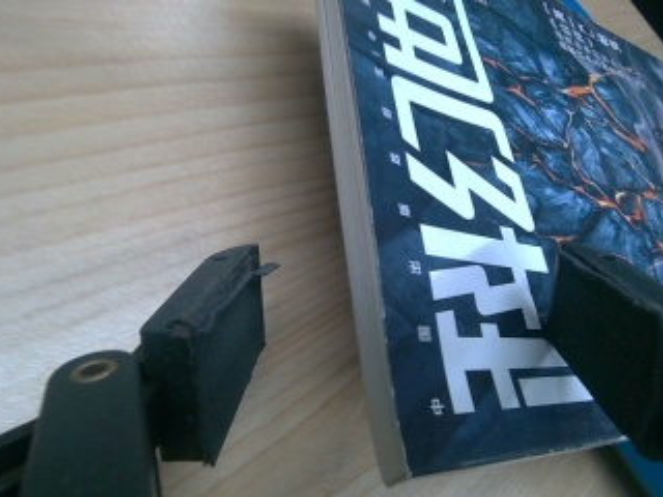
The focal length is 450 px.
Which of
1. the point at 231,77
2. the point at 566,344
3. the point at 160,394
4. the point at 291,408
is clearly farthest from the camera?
the point at 231,77

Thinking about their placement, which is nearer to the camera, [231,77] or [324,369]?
[324,369]

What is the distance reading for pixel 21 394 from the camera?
100 mm

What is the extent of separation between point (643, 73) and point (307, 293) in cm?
20.8

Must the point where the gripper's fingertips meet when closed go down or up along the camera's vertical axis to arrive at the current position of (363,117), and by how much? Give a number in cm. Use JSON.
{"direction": "up", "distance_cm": 3.8}

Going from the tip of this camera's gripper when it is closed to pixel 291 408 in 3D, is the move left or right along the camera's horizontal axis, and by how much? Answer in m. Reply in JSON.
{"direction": "left", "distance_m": 0.028}

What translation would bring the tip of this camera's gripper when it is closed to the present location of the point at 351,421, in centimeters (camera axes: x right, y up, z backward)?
(-1.1, -4.3, -1.7)

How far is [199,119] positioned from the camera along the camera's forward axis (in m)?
0.15

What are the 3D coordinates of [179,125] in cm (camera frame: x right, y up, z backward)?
(-4.9, 3.9, -14.7)

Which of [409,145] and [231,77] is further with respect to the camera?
[231,77]

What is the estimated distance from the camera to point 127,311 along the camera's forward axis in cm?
11.7

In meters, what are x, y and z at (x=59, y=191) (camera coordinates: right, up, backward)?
(-0.071, 0.015, -0.122)

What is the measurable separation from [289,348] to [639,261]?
0.10 metres

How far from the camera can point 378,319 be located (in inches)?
3.24

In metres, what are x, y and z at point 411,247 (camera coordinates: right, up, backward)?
(0.017, 0.000, -0.092)

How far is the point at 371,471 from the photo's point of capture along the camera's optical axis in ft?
0.41

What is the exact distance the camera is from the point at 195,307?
0.07 metres

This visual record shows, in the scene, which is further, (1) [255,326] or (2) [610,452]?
(2) [610,452]

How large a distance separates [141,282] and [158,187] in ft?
0.10

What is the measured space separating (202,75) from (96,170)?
0.175 feet

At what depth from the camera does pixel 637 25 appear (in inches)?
17.14

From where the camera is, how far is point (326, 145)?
171mm

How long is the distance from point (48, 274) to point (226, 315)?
6.3 cm

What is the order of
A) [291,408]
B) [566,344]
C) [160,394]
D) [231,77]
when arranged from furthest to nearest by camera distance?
[231,77], [291,408], [566,344], [160,394]

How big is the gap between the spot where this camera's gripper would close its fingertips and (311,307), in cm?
3.7

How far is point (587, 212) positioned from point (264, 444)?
0.366 feet

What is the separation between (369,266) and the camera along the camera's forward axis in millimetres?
87
